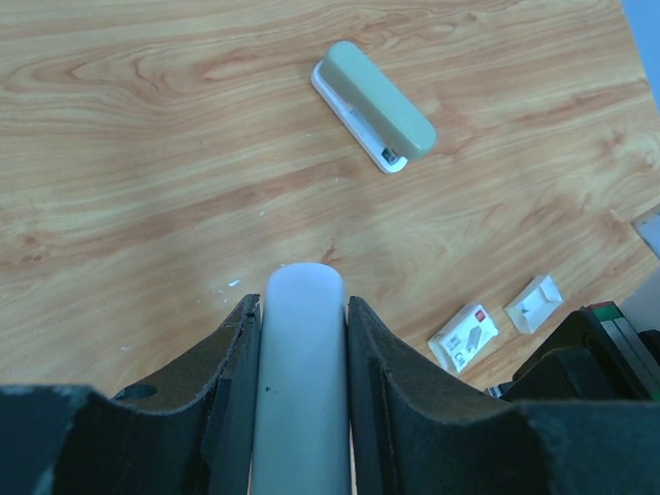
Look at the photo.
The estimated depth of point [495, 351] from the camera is 15.8 inches.
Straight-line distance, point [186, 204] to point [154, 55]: 4.2 inches.
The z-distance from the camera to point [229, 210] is 12.2 inches.
